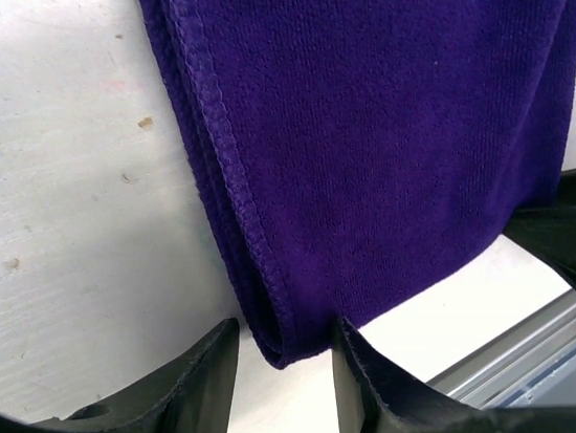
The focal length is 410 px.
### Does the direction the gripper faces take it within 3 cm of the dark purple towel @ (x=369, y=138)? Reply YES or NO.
NO

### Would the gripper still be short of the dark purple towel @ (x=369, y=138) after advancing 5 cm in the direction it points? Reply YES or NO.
NO

